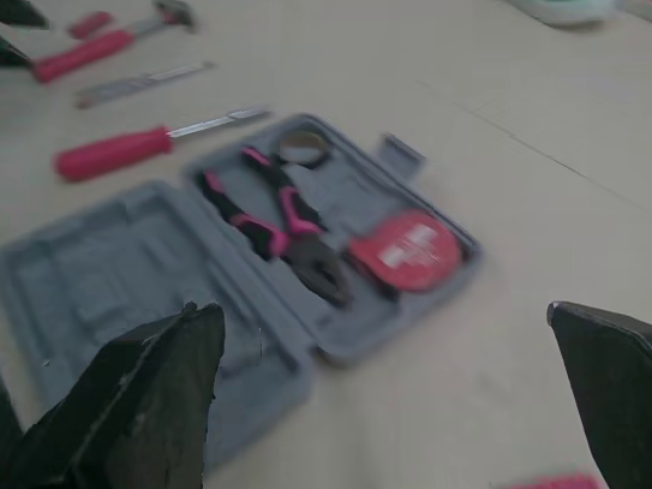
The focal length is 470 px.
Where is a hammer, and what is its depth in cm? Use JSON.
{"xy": [173, 12], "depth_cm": 51.7}
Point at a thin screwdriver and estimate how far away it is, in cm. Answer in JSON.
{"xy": [83, 162], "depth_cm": 34.4}
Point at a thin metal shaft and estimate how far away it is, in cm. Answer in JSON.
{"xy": [256, 111], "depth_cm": 40.6}
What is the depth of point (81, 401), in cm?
5.9
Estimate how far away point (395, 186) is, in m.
0.324
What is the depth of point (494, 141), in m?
0.378
